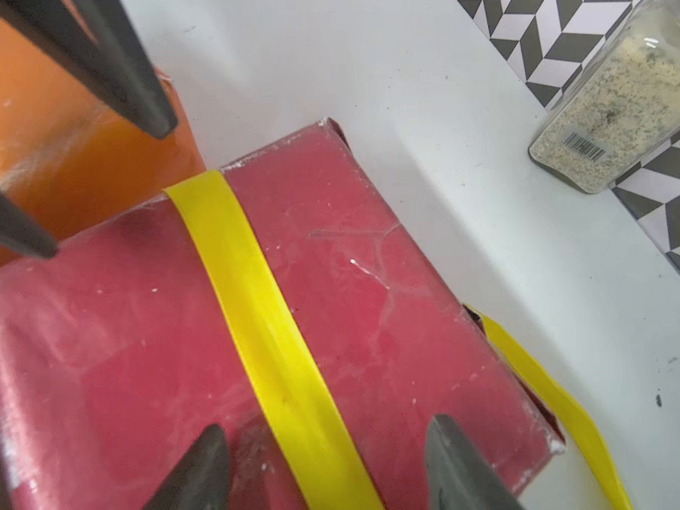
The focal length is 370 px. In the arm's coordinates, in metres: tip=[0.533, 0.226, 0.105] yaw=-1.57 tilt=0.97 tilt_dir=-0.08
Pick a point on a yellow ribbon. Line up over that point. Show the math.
Yellow ribbon: at (301, 411)
Spot straight below the gripper: (294, 435)
Error right in the image ≈ 0.002 m
Error up in the image ≈ 0.005 m
Image right, in the arm's axes = (cos(yaw), sin(yaw)) = (cos(-1.57), sin(-1.57)) = (0.001, -1.000)
Image up, in the arm's axes = (-sin(yaw), cos(yaw)) = (1.000, 0.001)
Move = error right × image right + error up × image up = 0.002 × (0.001, -1.000) + 0.005 × (1.000, 0.001) = (0.005, -0.002) m
Target = tip + move = (0.533, 0.226) + (0.005, -0.002) = (0.538, 0.224) m
Length of the move = √(0.005² + (-0.002)²) = 0.005 m
Lined up before the move (within 0.02 m)? 0.005 < 0.02, so yes
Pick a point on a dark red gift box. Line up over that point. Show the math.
Dark red gift box: at (108, 355)
Spot straight below the gripper: (294, 435)
Error right in the image ≈ -0.053 m
Error up in the image ≈ 0.019 m
Image right, in the arm's axes = (cos(yaw), sin(yaw)) = (cos(-1.57), sin(-1.57)) = (0.001, -1.000)
Image up, in the arm's axes = (-sin(yaw), cos(yaw)) = (1.000, 0.001)
Move = error right × image right + error up × image up = -0.053 × (0.001, -1.000) + 0.019 × (1.000, 0.001) = (0.019, 0.053) m
Target = tip + move = (0.533, 0.226) + (0.019, 0.053) = (0.552, 0.279) m
Length of the move = √(0.019² + 0.053²) = 0.056 m
Lined up before the move (within 0.02 m)? 0.056 ≥ 0.02, so no
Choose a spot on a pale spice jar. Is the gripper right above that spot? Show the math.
Pale spice jar: at (669, 63)
Spot straight below the gripper: (294, 435)
Error right in the image ≈ 0.189 m
Error up in the image ≈ 0.156 m
Image right, in the arm's axes = (cos(yaw), sin(yaw)) = (cos(-1.57), sin(-1.57)) = (0.001, -1.000)
Image up, in the arm's axes = (-sin(yaw), cos(yaw)) = (1.000, 0.001)
Move = error right × image right + error up × image up = 0.189 × (0.001, -1.000) + 0.156 × (1.000, 0.001) = (0.156, -0.189) m
Target = tip + move = (0.533, 0.226) + (0.156, -0.189) = (0.689, 0.037) m
Length of the move = √(0.156² + (-0.189)²) = 0.245 m
Lined up (within 0.02 m)? 0.245 ≥ 0.02, so no
